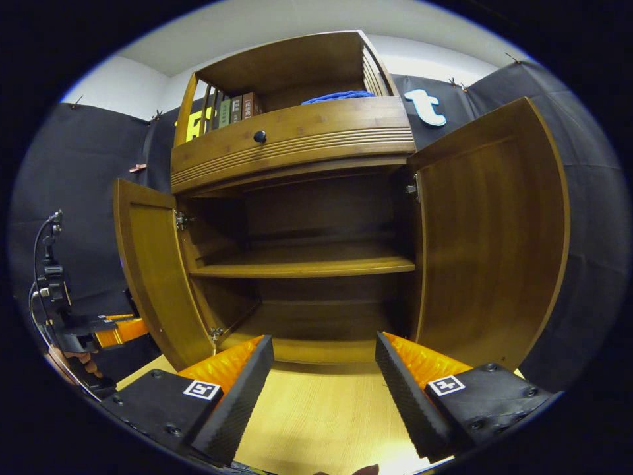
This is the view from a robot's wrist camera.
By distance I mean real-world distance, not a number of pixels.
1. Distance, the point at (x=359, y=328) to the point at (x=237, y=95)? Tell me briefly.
About 1103 mm apart.
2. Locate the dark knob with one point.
(x=260, y=137)
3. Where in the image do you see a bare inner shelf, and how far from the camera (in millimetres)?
(x=305, y=263), 464 mm
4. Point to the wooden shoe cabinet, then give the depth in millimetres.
(x=292, y=142), 346 mm
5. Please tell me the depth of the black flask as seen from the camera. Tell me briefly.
There isn't a black flask in this view.
